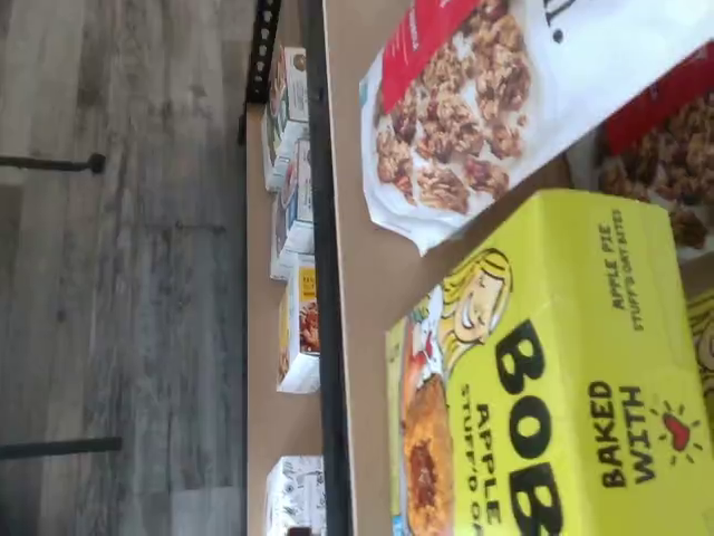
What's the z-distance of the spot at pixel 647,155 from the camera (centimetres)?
35.3 centimetres.

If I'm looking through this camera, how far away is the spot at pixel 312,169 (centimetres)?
44.3 centimetres.

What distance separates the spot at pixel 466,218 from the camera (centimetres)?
32.5 centimetres.

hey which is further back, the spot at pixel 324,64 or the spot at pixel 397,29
The spot at pixel 324,64.

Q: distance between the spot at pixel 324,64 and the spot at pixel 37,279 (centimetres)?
79.6 centimetres.

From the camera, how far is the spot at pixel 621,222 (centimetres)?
21.2 centimetres.

